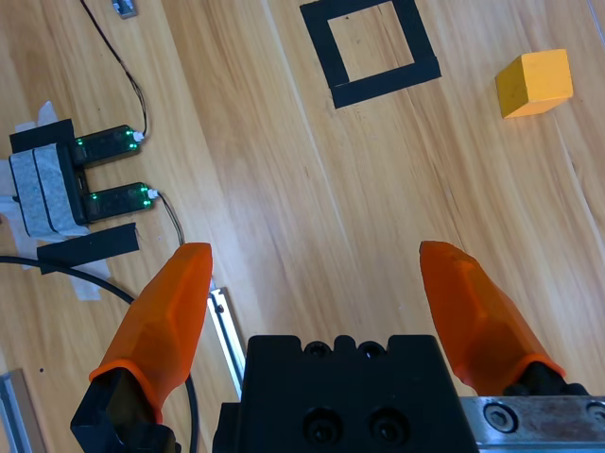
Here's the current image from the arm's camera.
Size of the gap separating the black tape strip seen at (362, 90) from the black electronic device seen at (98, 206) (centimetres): 18.0
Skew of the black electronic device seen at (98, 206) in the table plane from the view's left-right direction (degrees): 13
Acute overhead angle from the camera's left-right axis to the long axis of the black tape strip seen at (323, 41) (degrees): 70
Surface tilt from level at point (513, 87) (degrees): 89
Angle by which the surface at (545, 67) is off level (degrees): 0
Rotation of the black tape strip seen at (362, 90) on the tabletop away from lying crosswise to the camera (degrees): 17
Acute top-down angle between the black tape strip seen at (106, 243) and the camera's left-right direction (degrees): 15
